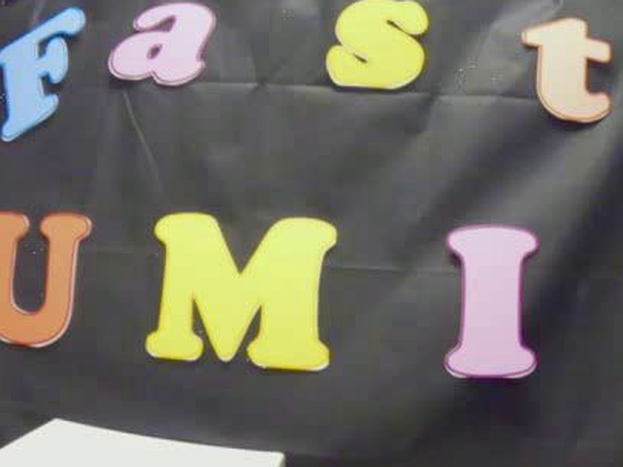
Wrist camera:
If I'm looking through this camera, how far away is pixel [242, 369] in centimetres? Round it.
=> 87 cm
If you measured from the camera, would pixel [293, 57] or pixel [105, 450] be closer?
=> pixel [105, 450]
Checking: how far is pixel [76, 157] from pixel [145, 329] in centimetres? Round it.
=> 45 cm
Guess how far pixel [145, 329] is from the lens. (in centimetres) Round it.
=> 90 cm
